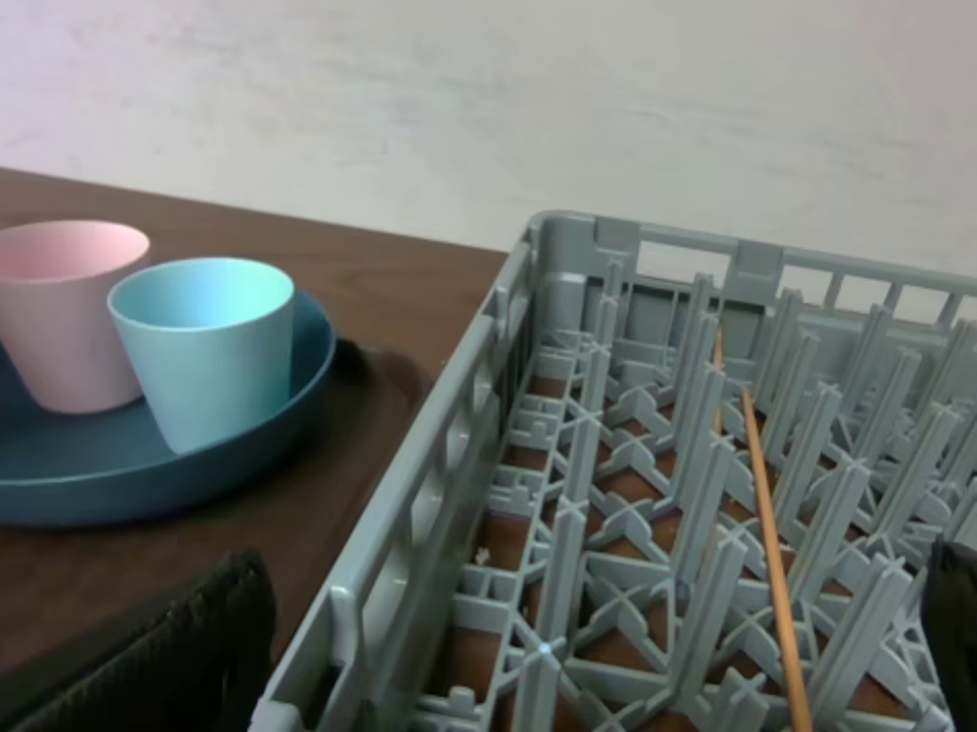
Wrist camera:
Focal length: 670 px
### In which lateral direction, left or right, does the light blue cup seen at (x=203, y=308) sit relative to the gripper?
A) right
B) left
B)

### how far till the fingertips are even with the plate seen at (x=19, y=440)
A) 4.2 inches
B) 8.1 inches
B)

### How far ahead along the tool axis is the light blue cup seen at (x=203, y=308) from the TCP?
A) 46.2 inches
B) 9.6 inches
C) 21.0 inches
B)

### How far must the arm move sideways so the gripper is aligned with the plate seen at (x=19, y=440)?
A) right 11.0 inches
B) left 11.0 inches
B)

